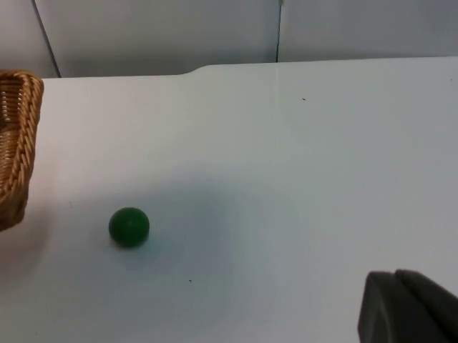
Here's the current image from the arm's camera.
1. What distance separates the green ball near (129, 223) from the basket near (21, 88)?
17.5 cm or so.
2. Can you estimate how wide the green ball near (129, 223) actually is?
Approximately 4.2 cm.
